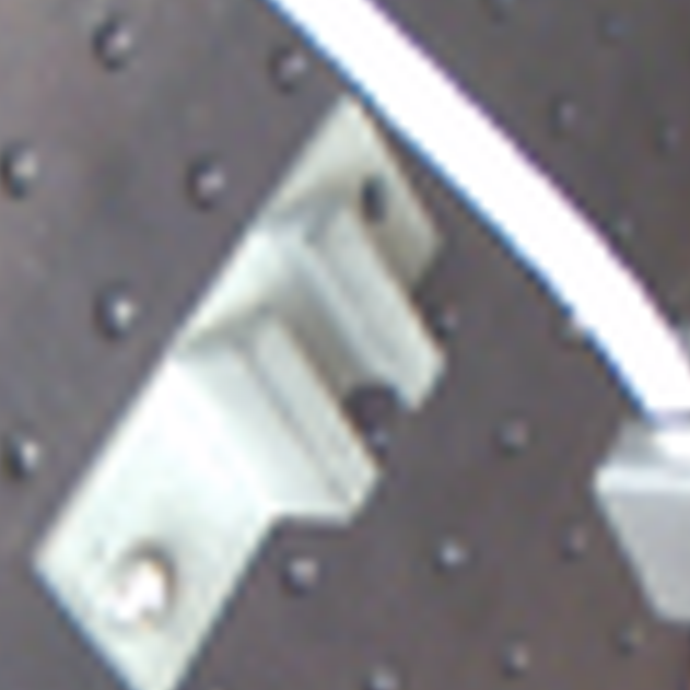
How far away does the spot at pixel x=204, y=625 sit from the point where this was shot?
21.2 centimetres
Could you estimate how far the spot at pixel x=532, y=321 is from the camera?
26.0 centimetres
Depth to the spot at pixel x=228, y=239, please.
22.1 centimetres
